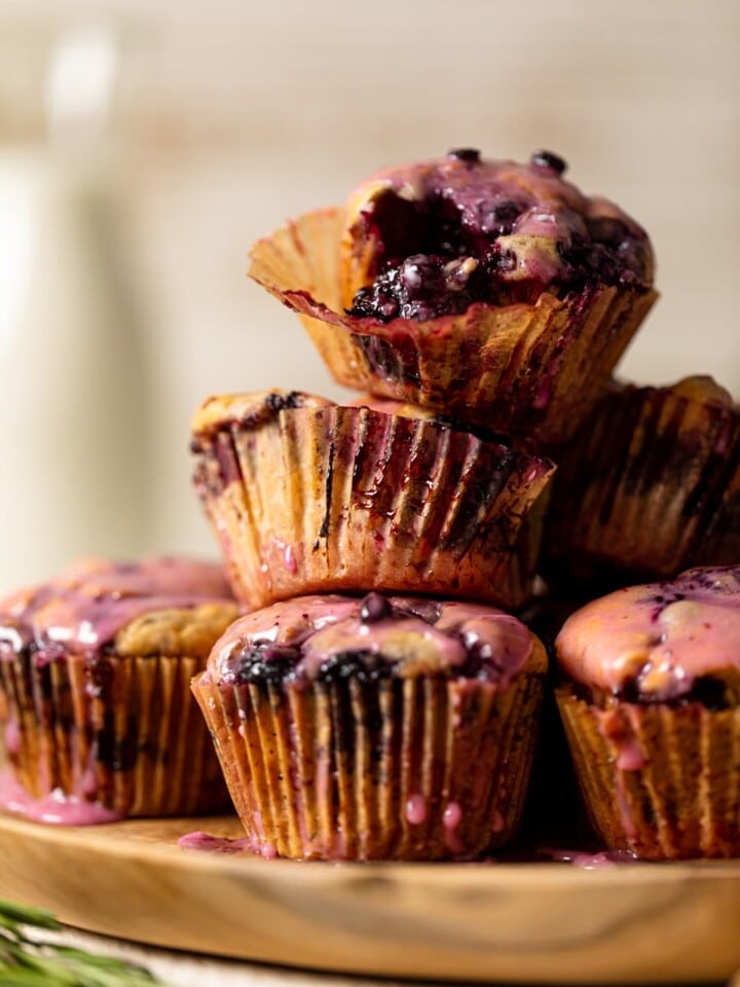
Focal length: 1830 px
### Is it more than 500 mm from the camera to the glazed muffin top located at (373, 642)? (yes/no)
no

### Tell me how far into the scene the point at (731, 667) sits, measured from the camera. Reply in plain English.
The range from the camera to the point at (731, 667) is 345 mm.

### In this picture, how far from the camera is the paper muffin liner located at (463, 348)? Reply in plain English.
In this image, the depth of the paper muffin liner located at (463, 348) is roughly 371 mm.

### Check whether the distance from the camera to the top muffin located at (469, 290) exceeds 600 mm. (yes/no)
no

### does the point at (417, 817) sit further than 500 mm away from the lens
(yes/no)
no

### How much distance separates the camera from the point at (498, 268)? Reply in plain English.
In camera coordinates, the point at (498, 268) has a depth of 372 mm.

### How far off is the point at (295, 585) from whoever took this picture? Reply in plain English.
Measured from the camera, the point at (295, 585) is 384 mm away.

